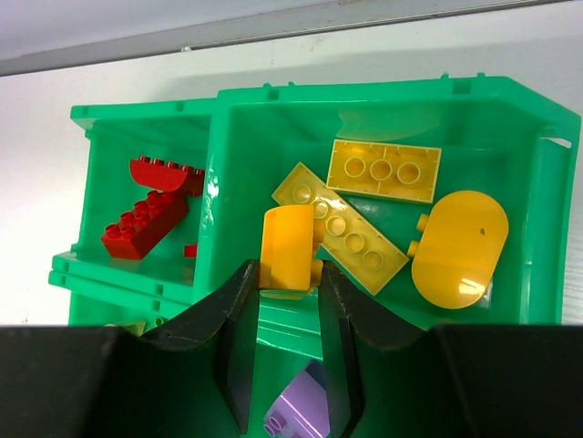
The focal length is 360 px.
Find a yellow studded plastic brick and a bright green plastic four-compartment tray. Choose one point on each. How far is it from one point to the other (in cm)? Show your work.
Yellow studded plastic brick: at (373, 260), depth ~ 22.3 cm
Bright green plastic four-compartment tray: at (506, 140), depth ~ 18.9 cm
Gap across the image ~ 9.2 cm
Depth gap = 22.3 - 18.9 = 3.4 cm
Distance = sqrt(gap across the image**2 + depth gap**2) = sqrt(9.2**2 + 3.4**2) = 9.8 cm
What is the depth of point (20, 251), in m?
0.410
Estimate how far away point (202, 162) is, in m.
0.301
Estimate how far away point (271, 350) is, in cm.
25.9
